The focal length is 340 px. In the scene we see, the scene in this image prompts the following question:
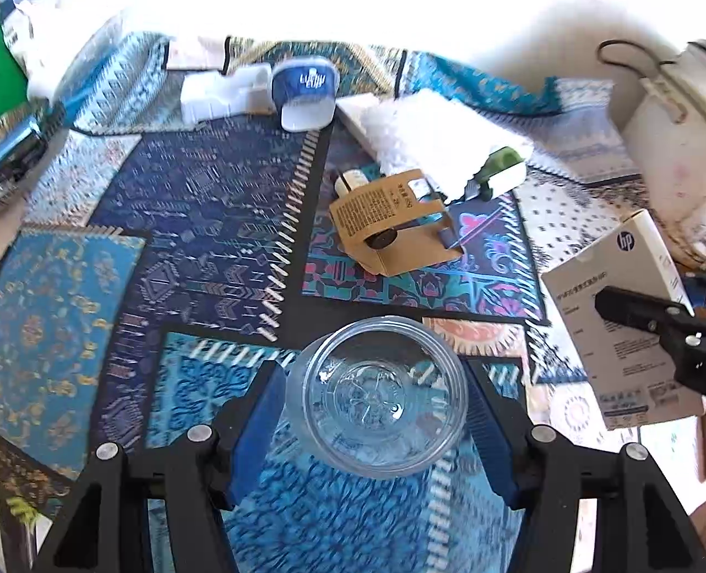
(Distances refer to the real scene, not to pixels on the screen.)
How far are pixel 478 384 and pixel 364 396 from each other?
0.143 feet

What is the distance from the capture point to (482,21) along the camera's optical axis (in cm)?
31.3

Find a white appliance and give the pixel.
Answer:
[702,136]

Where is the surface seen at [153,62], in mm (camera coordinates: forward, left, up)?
(331, 280, 304)

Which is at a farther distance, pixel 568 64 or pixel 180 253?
pixel 568 64

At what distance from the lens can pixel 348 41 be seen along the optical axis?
36.6 centimetres

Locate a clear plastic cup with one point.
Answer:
(378, 395)

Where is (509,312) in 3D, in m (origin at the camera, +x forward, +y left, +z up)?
(0.246, -0.123, -0.021)

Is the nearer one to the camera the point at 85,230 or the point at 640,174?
the point at 85,230

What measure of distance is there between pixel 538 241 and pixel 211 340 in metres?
0.295

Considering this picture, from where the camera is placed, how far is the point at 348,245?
203 millimetres

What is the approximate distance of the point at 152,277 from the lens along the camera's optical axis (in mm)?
225

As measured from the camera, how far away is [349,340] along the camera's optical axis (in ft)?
0.399

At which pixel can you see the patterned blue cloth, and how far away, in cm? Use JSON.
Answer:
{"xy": [179, 213], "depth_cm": 25.7}

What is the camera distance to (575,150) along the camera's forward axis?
1.151ft

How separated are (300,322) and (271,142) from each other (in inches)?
7.69

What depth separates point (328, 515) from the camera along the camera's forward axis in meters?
0.166

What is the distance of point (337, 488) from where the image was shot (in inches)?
6.89

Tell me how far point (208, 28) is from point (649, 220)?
0.531m

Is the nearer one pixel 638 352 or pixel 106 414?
pixel 638 352
